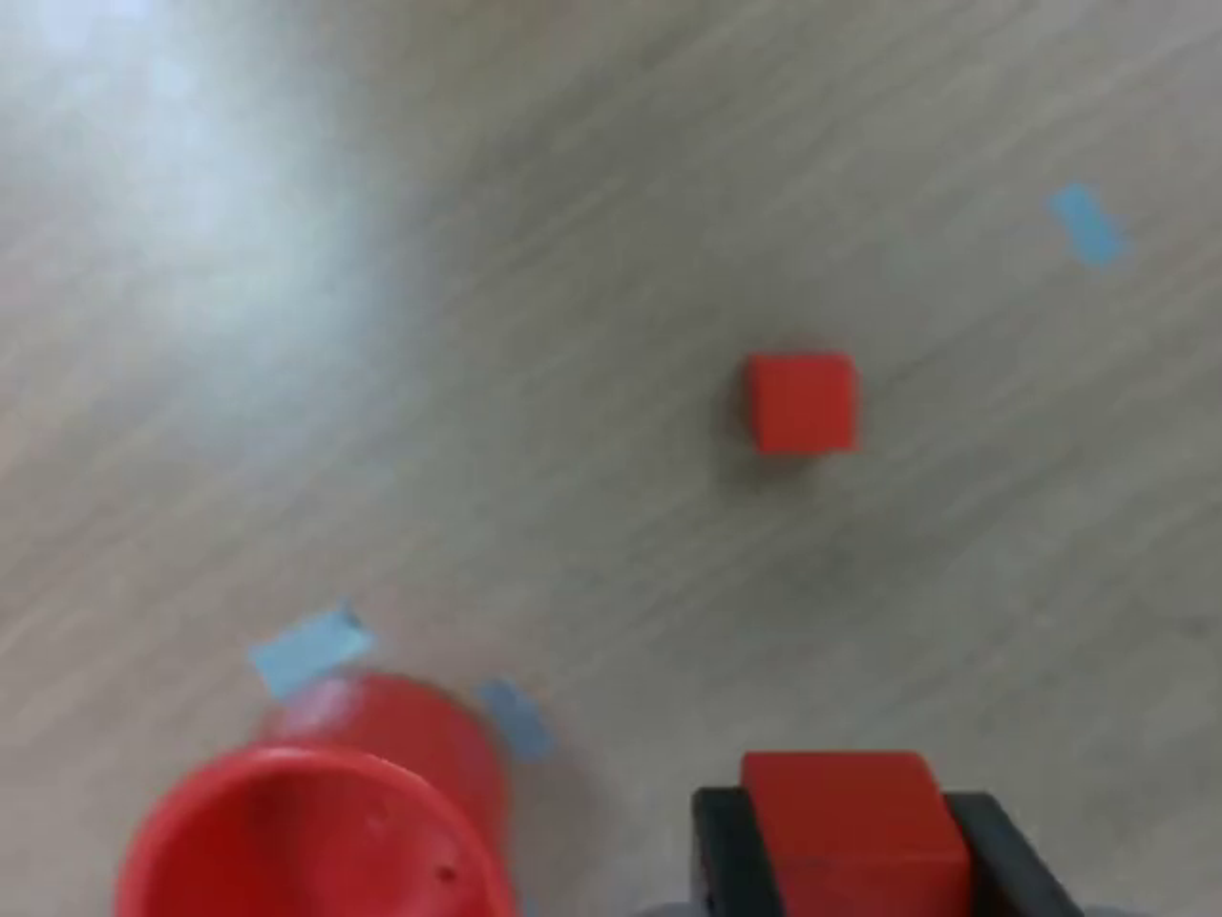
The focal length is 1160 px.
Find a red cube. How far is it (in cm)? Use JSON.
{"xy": [804, 392], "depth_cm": 30.6}
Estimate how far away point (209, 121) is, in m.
0.319
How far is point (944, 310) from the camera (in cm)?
32.9
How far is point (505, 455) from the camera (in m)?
0.334
